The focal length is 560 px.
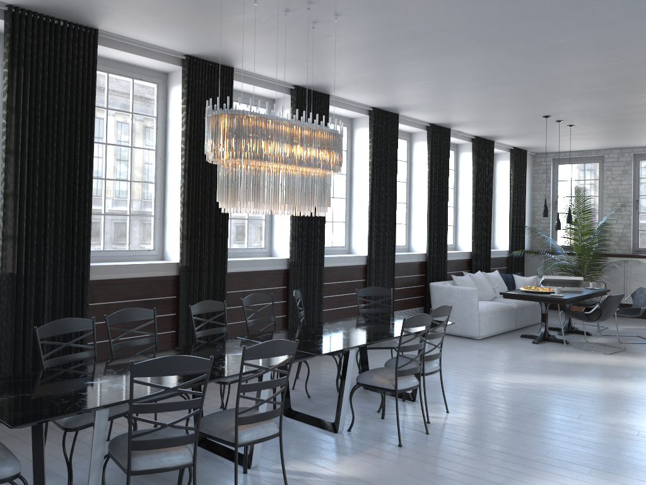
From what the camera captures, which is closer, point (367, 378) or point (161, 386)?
point (161, 386)

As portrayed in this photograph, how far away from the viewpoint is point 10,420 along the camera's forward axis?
8.24 feet

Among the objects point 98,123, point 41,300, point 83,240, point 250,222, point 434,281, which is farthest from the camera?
point 434,281

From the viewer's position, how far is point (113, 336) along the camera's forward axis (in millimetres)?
5165

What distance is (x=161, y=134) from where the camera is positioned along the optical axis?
19.4ft

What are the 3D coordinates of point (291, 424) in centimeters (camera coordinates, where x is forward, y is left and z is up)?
(452, 26, -165)

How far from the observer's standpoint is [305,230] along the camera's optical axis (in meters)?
6.93

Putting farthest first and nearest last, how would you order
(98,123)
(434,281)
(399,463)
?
(434,281)
(98,123)
(399,463)

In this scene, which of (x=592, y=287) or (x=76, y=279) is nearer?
(x=76, y=279)

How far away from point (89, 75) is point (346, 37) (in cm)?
229

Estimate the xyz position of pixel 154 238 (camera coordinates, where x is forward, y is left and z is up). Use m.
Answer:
(5.84, 1.76, -0.19)

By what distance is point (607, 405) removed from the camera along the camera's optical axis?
519 cm

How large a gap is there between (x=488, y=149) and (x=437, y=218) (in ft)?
7.24

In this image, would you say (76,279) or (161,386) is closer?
(161,386)

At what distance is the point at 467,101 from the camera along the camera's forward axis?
746 centimetres

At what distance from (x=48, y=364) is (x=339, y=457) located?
2.03 meters

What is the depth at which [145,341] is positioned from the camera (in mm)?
4272

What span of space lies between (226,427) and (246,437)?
0.45 ft

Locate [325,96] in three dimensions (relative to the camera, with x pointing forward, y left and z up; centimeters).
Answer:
(713, -3, 158)

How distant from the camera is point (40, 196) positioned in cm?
462

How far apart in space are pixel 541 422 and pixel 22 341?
171 inches

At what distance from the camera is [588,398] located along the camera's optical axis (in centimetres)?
537

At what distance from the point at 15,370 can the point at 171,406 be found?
96.5 inches
